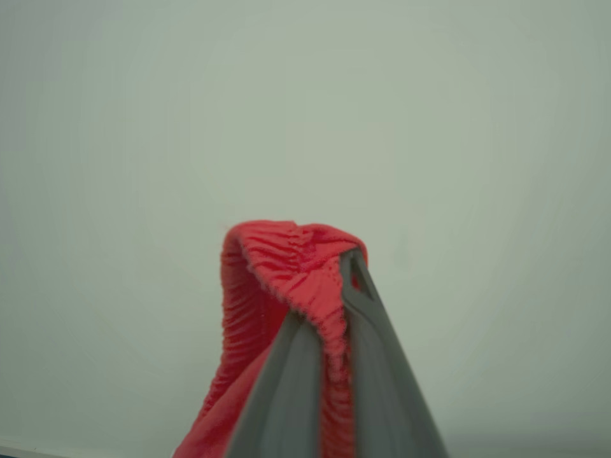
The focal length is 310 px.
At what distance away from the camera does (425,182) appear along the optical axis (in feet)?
1.384

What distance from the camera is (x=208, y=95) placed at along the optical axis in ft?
1.355

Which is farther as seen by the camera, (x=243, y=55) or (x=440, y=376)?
(x=440, y=376)

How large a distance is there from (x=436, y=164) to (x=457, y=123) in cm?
6.0

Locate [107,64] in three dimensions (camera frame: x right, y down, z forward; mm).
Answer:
(-251, -210, 408)

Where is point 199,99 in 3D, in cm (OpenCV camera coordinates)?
(-13.6, -16.8, 41.4)

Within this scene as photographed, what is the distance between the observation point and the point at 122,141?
42.2 cm

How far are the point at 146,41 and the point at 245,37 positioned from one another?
12.7cm

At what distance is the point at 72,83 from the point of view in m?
0.410

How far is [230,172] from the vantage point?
1.402ft

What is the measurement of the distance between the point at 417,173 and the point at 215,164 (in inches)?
10.70

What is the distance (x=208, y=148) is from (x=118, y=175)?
126mm

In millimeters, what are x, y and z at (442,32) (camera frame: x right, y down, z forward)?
(177, -256, 391)

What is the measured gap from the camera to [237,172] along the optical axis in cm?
42.7

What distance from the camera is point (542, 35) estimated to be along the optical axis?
1.252 ft

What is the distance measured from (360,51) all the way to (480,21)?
160mm

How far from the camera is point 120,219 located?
0.439m

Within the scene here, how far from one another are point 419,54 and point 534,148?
202mm

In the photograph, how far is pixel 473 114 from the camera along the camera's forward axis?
0.403 metres
